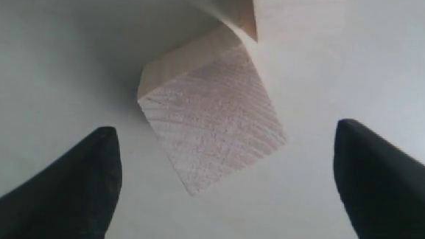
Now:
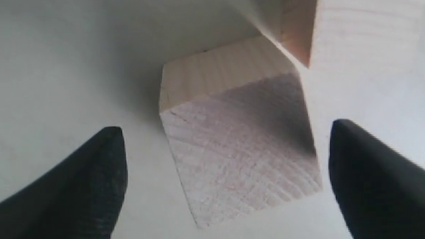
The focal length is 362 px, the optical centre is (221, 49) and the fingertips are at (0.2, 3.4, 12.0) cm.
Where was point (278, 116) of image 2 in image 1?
[236, 85]
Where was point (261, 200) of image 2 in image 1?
[239, 160]
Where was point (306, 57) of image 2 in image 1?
[255, 33]
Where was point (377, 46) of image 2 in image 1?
[311, 12]
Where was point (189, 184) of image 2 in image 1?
[175, 157]
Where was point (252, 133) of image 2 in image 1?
[217, 103]
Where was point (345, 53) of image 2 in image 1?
[286, 23]
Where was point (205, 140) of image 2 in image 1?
[180, 117]
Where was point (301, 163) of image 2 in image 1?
[264, 122]
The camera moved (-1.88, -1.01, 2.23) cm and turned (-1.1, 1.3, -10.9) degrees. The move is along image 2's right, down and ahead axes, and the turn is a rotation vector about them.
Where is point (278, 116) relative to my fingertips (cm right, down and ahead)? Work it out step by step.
Same point in image 1: (236, 85)
Lens distortion: small
Corrected for the turn = (236, 85) rotated by (1.1, -1.3, 10.9) degrees = (221, 79)
Disparity in x = 221 - 278 = -57 px
Pixels from centre = 221 - 221 = 0 px
Depth = (focal length × move right - pixels from centre × move ahead) / disparity = (362 × (-1.88) - 0 × 2.23) / (-57) = (-680.56 - 0) / (-57) = -680.56 / (-57) = 11.9 cm
Right of the camera = (x - centre x) × depth / focal length = (278 - 221) × 11.9 / 362 = 1.9 cm
Down from the camera = (y - centre y) × depth / focal length = (116 - 49) × 11.9 / 362 = 2.2 cm
Offset = (right, down, depth) - fingertips = (1.9, 2.2, 11.9) - (0.2, 3.4, 12.0) = (1.7, -1.2, -0.1) cm
Is that point where the fingertips would close? maybe
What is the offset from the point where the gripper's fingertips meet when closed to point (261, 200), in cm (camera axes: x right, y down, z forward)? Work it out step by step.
Same point in image 1: (239, 160)
Lens distortion: small
Corrected for the turn = (239, 160) rotated by (1.1, -1.3, 10.9) degrees = (210, 153)
Disparity in x = 210 - 261 = -51 px
Pixels from centre = 210 - 221 = -11 px
Depth = (focal length × move right - pixels from centre × move ahead) / disparity = (362 × (-1.88) - (-11) × 2.23) / (-51) = (-680.56 - (-24.53)) / (-51) = -656.03 / (-51) = 12.9 cm
Right of the camera = (x - centre x) × depth / focal length = (261 - 221) × 12.9 / 362 = 1.4 cm
Down from the camera = (y - centre y) × depth / focal length = (200 - 49) × 12.9 / 362 = 5.4 cm
Offset = (right, down, depth) - fingertips = (1.4, 5.4, 12.9) - (0.2, 3.4, 12.0) = (1.2, 2.0, 0.9) cm
Is that point where the fingertips would close? no
